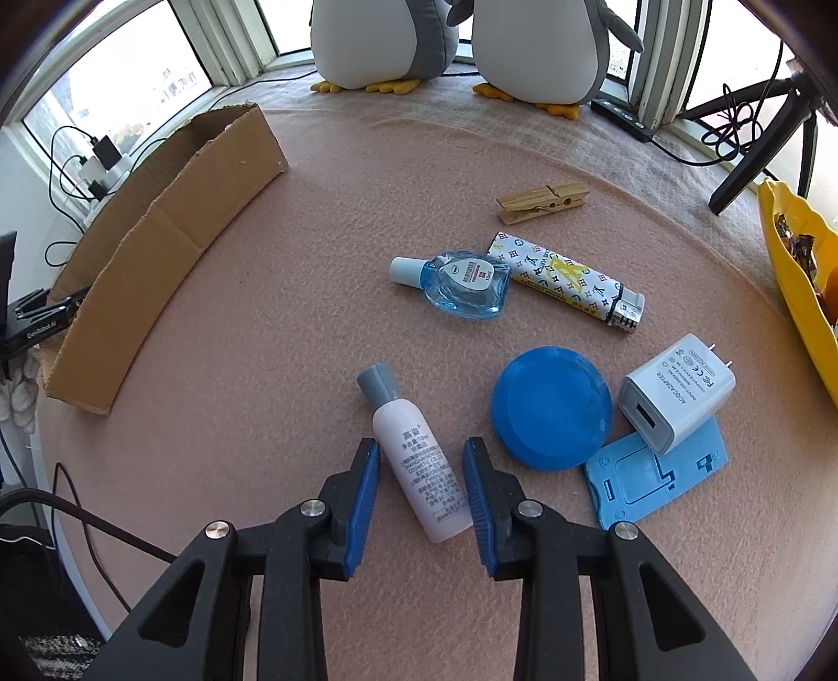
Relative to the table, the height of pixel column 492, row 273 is 1.9 cm.
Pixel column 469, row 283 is 1.8 cm above the table.
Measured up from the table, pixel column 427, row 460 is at 1.8 cm.
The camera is 13.3 cm above the table.
